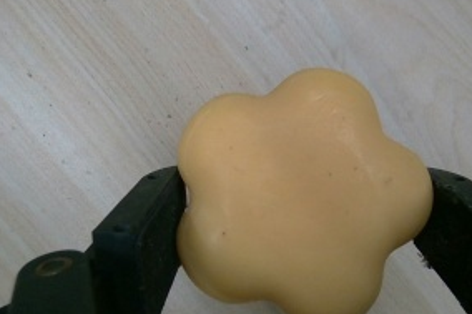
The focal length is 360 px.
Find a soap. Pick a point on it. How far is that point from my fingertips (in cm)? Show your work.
Where the fingertips would meet: at (297, 188), depth: about 11.2 cm
Soap: at (311, 191), depth: about 7.4 cm
Ahead = object depth - fingertip depth = 7.4 - 11.2 = -3.8 cm
Right of the fingertips: about 0.0 cm
Down from the fingertips: about -0.2 cm
Straight-line distance = sqrt(ahead^2 + right^2 + down^2) = sqrt((-3.8)^2 + 0.0^2 + (-0.2)^2) = 3.8 cm
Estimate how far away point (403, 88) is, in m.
0.162
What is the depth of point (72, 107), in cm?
14.6
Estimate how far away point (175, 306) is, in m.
0.149
